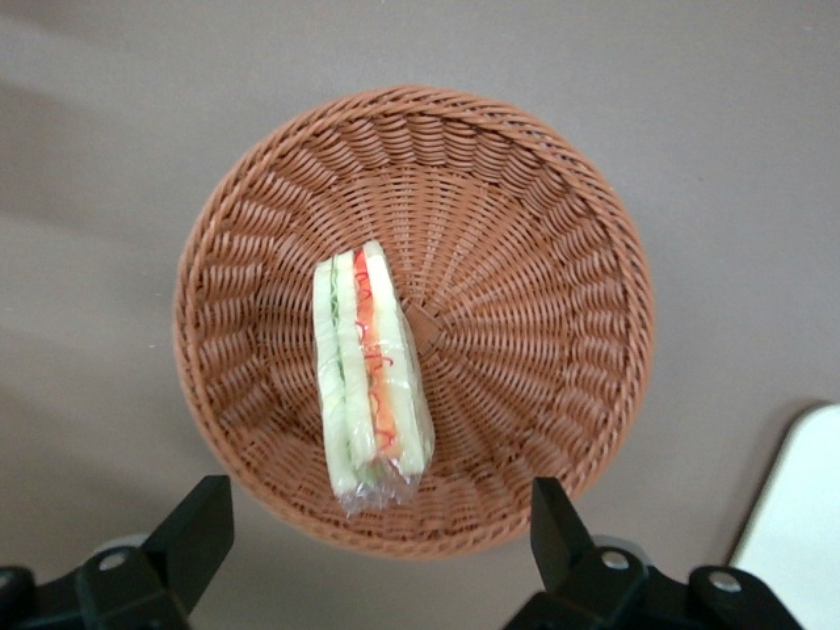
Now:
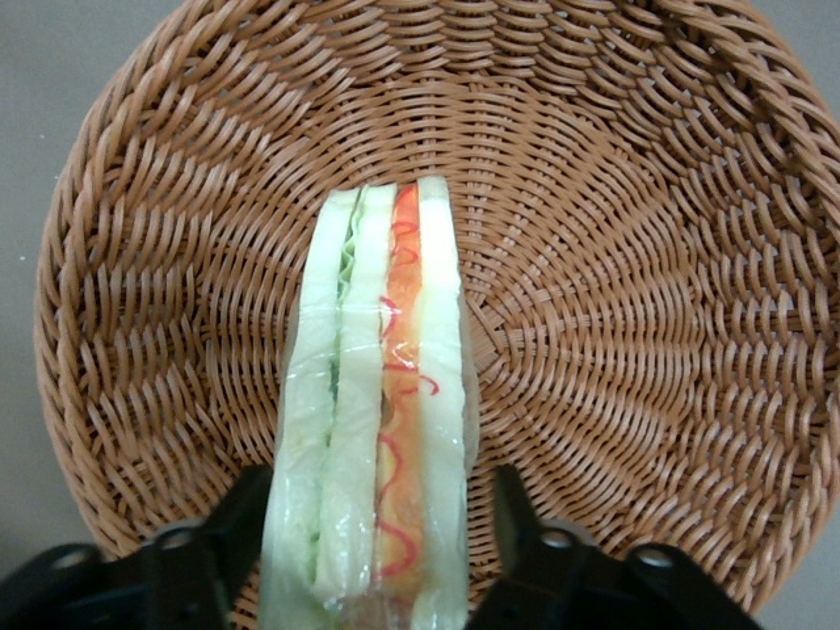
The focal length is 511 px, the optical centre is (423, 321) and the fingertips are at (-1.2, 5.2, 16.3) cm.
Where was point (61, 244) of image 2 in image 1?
[183, 294]
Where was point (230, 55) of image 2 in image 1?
[265, 181]
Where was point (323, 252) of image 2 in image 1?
[320, 303]
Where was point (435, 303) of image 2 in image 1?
[383, 318]
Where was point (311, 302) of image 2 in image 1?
[321, 333]
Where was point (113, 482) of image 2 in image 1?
[223, 425]
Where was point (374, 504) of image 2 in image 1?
[371, 423]
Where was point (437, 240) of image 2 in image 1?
[380, 280]
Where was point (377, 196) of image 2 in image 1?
[342, 261]
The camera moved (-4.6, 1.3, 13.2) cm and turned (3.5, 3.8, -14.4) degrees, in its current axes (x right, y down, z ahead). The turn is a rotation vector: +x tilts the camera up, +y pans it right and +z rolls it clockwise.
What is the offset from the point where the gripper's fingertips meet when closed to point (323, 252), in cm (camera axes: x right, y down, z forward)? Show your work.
Match in image 1: (320, 303)
Lens distortion: small
Corrected for the turn = (320, 303) rotated by (-3.5, -3.8, 14.4) degrees = (289, 304)
Disparity in y = 304 - 252 = 52 px
Pixels from centre = 304 - 321 = -17 px
Depth = (focal length * move down - pixels from centre * move ahead) / disparity = (511 * 1.3 - (-17) * 13.2) / 52 = (664.3 - (-224.4)) / 52 = 888.7 / 52 = 17.1 cm
Right of the camera = (x - centre x) * depth / focal length = (323 - 423) * 17.1 / 511 = -3.3 cm
Down from the camera = (y - centre y) * depth / focal length = (252 - 321) * 17.1 / 511 = -2.3 cm
From the fingertips = (right, down, depth) - fingertips = (-3.3, -2.3, 17.1) - (-1.2, 5.2, 16.3) = (-2.1, -7.5, 0.8) cm
Between the fingers? no
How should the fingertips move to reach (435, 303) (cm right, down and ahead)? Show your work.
Match in image 1: (383, 318)
Lens distortion: small
Corrected for the turn = (383, 318) rotated by (-3.5, -3.8, 14.4) degrees = (347, 335)
Disparity in x = 347 - 435 = -88 px
Pixels from centre = 347 - 423 = -76 px
Depth = (focal length * move right - pixels from centre * move ahead) / disparity = (511 * (-4.6) - (-76) * 13.2) / (-88) = (-2350.6 - (-1003.2)) / (-88) = -1347.4 / (-88) = 15.3 cm
Right of the camera = (x - centre x) * depth / focal length = (435 - 423) * 15.3 / 511 = 0.4 cm
Down from the camera = (y - centre y) * depth / focal length = (303 - 321) * 15.3 / 511 = -0.5 cm
From the fingertips = (right, down, depth) - fingertips = (0.4, -0.5, 15.3) - (-1.2, 5.2, 16.3) = (1.6, -5.7, -1.0) cm
Between the fingers? no
